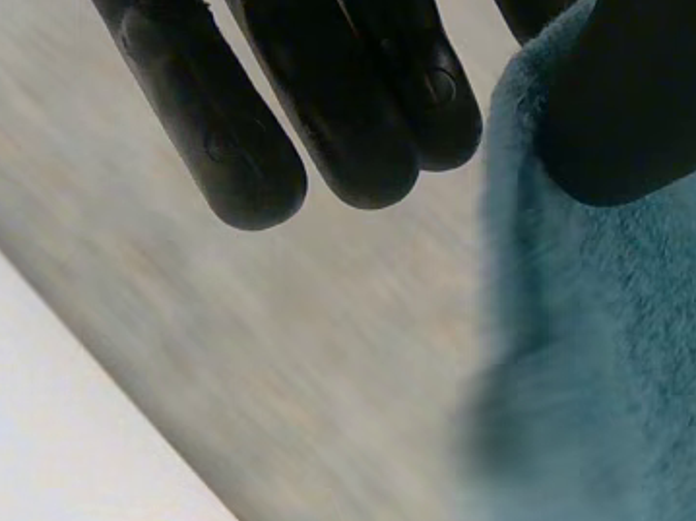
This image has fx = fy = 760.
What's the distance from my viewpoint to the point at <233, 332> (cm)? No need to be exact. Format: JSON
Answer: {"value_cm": 72}
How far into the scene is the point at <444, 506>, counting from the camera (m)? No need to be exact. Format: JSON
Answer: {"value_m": 0.73}
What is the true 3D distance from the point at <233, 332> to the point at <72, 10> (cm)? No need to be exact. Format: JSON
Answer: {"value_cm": 32}
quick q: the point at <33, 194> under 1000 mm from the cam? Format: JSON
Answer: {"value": true}
